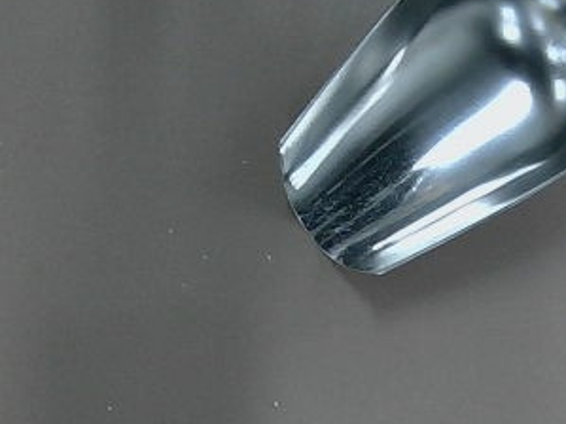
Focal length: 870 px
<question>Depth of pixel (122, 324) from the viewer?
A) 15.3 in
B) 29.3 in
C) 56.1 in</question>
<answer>A</answer>
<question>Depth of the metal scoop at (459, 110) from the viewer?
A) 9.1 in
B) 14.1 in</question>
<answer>B</answer>
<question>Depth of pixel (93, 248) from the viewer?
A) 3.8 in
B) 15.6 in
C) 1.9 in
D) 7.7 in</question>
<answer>B</answer>
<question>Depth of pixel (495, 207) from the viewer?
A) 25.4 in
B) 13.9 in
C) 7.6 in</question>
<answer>B</answer>
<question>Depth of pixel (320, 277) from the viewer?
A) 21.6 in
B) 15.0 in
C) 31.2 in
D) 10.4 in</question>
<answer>B</answer>
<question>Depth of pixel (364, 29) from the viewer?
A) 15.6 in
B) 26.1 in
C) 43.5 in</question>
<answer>A</answer>
